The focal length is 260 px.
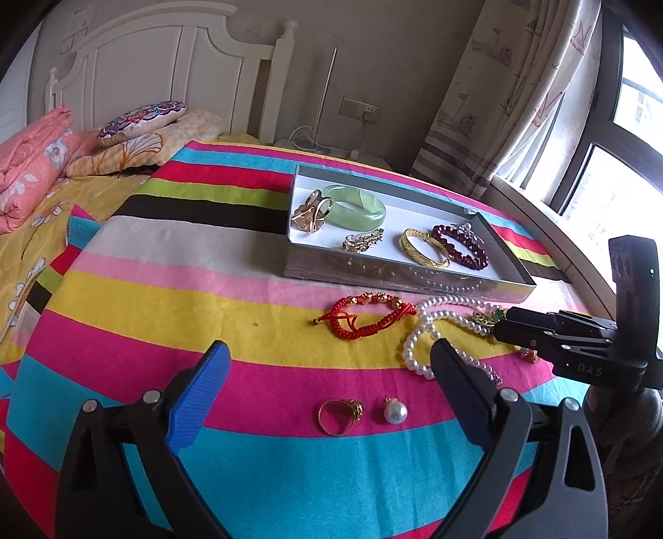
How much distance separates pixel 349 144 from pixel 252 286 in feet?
3.545

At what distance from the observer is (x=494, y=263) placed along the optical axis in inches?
11.88

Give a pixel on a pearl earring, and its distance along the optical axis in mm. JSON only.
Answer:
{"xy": [394, 413], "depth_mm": 124}

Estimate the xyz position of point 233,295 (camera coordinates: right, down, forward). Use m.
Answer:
(-0.068, 0.016, 0.169)

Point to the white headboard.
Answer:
(165, 71)

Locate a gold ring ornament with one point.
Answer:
(310,210)

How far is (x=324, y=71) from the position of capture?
83.1cm

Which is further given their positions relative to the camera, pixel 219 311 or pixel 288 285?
pixel 288 285

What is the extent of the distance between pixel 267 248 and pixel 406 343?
0.135 meters

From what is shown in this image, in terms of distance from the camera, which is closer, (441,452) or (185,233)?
(441,452)

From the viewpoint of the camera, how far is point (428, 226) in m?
0.322

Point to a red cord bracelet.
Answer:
(364, 316)

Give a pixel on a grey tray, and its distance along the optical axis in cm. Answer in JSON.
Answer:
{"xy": [398, 277], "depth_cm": 20.0}

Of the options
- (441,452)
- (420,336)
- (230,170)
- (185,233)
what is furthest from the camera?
(230,170)

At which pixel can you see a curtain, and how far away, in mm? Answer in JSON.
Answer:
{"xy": [497, 100], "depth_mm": 603}

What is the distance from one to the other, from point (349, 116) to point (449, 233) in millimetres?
925

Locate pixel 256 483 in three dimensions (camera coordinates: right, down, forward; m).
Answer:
(-0.036, 0.101, 0.088)

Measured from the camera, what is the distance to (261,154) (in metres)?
0.386

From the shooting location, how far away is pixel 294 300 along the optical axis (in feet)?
0.591

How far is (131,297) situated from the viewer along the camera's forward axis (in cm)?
14.1

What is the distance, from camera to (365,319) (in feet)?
0.600

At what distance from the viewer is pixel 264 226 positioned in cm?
23.7

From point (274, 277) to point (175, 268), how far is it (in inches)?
3.13
